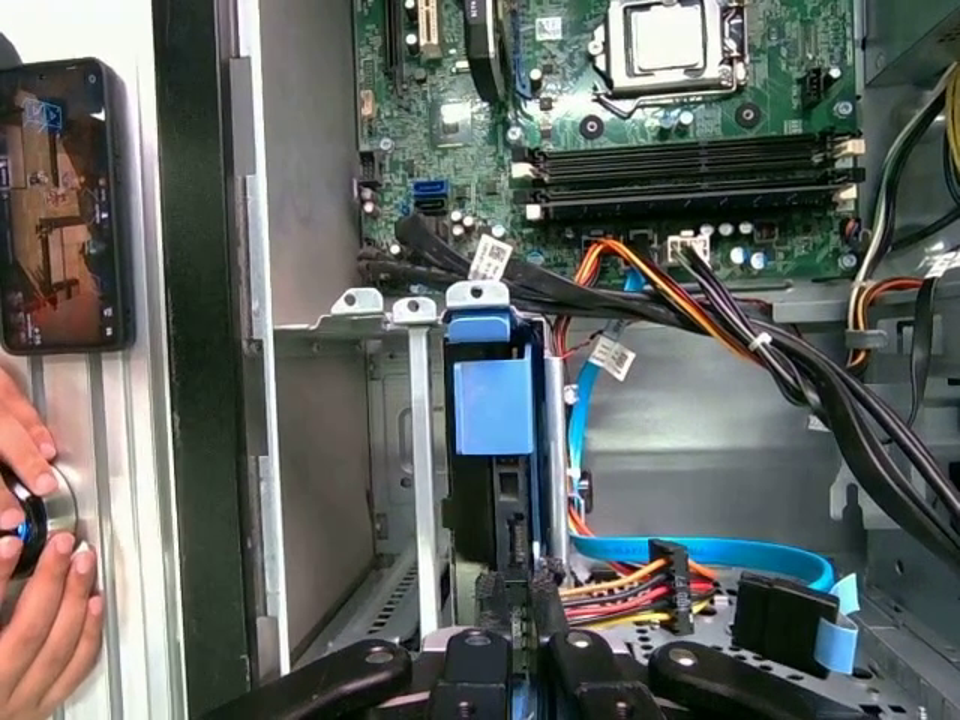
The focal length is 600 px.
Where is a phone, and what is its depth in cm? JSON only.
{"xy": [60, 203], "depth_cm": 33.8}
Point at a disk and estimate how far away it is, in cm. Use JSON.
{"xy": [488, 405], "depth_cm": 16.4}
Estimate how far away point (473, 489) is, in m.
0.170
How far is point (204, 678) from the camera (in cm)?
15.8
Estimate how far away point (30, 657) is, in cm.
32.1
